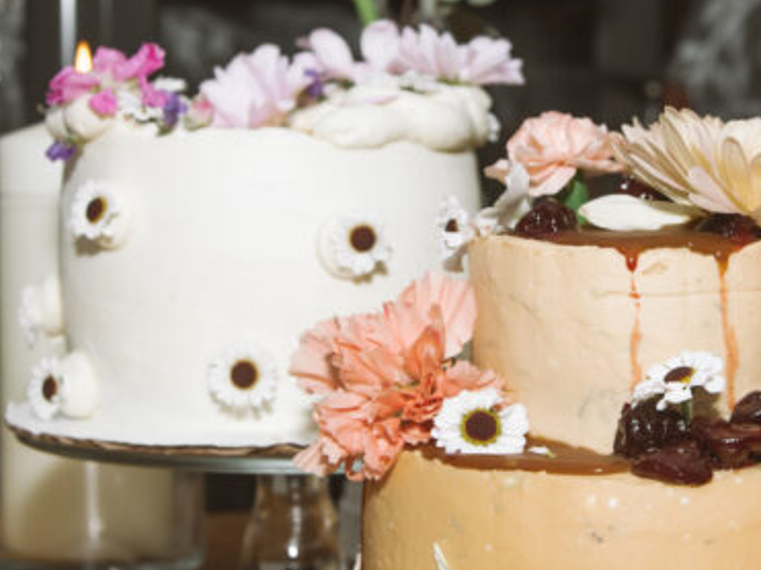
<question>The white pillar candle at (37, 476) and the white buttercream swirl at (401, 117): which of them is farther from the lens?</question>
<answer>The white pillar candle.</answer>
